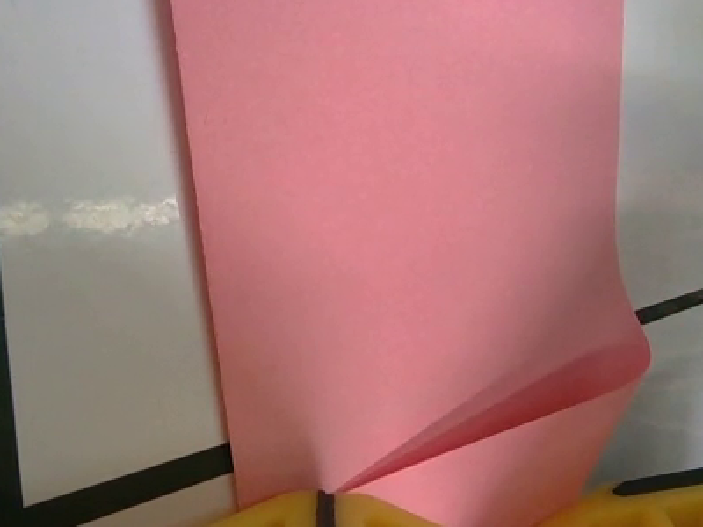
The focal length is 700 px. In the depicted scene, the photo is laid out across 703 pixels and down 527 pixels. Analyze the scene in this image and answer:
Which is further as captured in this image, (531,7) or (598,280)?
(598,280)

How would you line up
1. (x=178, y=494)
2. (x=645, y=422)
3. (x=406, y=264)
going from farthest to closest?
(x=645, y=422) > (x=406, y=264) > (x=178, y=494)

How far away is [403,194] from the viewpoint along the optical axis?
10.1 cm

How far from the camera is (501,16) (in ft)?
0.369

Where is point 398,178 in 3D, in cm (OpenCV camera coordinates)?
(0.7, -1.2, 10.0)

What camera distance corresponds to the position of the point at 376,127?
0.316 feet

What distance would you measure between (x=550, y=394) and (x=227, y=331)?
0.075m

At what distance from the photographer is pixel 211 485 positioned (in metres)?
0.084

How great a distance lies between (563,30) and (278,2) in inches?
2.45

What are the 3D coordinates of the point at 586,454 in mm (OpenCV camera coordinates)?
(48, 39, 143)

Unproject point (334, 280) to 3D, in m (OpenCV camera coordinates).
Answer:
(-0.002, 0.002, 0.094)

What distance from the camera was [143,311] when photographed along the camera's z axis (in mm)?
75

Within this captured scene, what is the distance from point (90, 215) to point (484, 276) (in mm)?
67

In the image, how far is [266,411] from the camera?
0.290ft

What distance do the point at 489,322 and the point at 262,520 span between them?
0.054 m

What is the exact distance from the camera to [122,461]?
2.97 inches

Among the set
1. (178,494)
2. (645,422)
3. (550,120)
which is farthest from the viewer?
(645,422)

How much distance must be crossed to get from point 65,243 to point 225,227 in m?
0.019

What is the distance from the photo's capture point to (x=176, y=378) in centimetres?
7.9

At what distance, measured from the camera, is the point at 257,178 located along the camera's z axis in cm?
8.4

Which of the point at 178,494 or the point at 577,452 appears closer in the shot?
the point at 178,494

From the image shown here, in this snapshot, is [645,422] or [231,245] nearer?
[231,245]

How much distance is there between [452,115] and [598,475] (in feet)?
0.295
